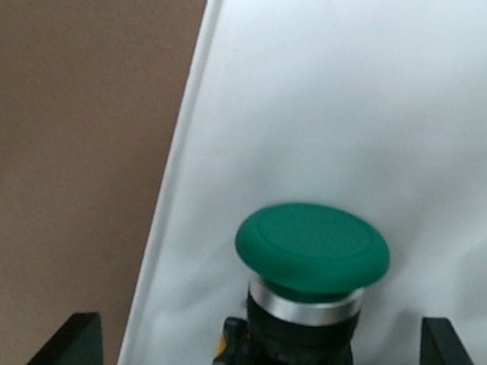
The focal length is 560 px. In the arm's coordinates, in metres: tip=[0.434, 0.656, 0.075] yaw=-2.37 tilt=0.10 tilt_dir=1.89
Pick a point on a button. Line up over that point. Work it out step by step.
Button: pixel (310, 278)
Where the gripper would land: (274, 286)
Error right in the image ≈ 0.012 m
Error up in the image ≈ 0.004 m
Image right, in the arm's axes = (cos(yaw), sin(yaw)) = (cos(-2.37), sin(-2.37)) = (-0.717, -0.697)
Image up, in the arm's axes = (-sin(yaw), cos(yaw)) = (0.697, -0.717)
Move = error right × image right + error up × image up = 0.012 × (-0.717, -0.697) + 0.004 × (0.697, -0.717) = (-0.006, -0.011) m
New position = tip + move = (0.434, 0.656) + (-0.006, -0.011) = (0.428, 0.645) m
Distance to move = √((-0.006)² + (-0.011)²) = 0.013 m
Lined up to begin with (within 0.02 m)? 0.013 < 0.02, so yes
